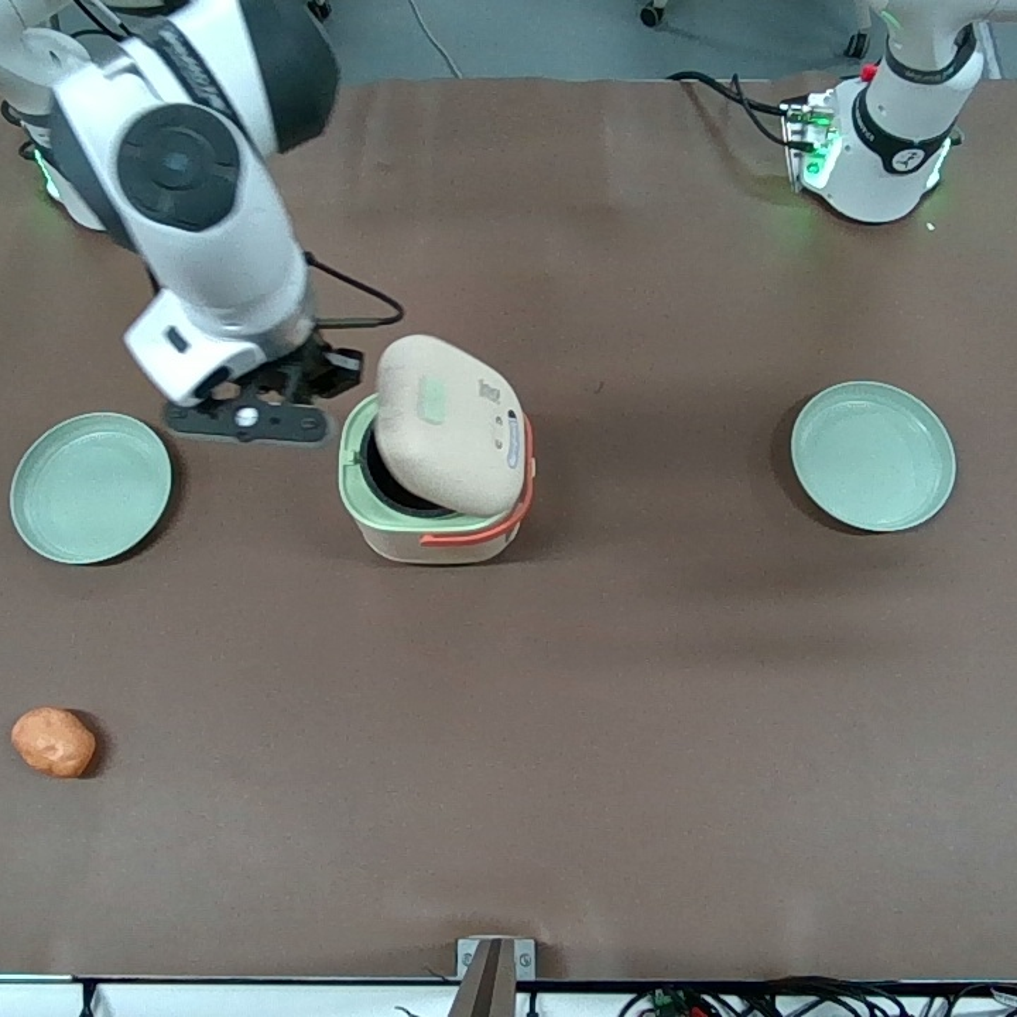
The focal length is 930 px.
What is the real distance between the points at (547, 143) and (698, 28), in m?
1.471
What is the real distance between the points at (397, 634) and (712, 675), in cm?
36.6
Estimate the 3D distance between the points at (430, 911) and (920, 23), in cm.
107.5
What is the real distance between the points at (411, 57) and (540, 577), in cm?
185.1
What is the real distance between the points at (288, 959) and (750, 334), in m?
0.924
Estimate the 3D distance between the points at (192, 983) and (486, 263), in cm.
92.2
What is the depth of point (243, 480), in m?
1.162
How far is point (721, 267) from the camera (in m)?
1.259
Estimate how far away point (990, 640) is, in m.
1.070
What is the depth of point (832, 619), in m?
1.084
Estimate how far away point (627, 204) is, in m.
1.295
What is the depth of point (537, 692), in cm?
106.0
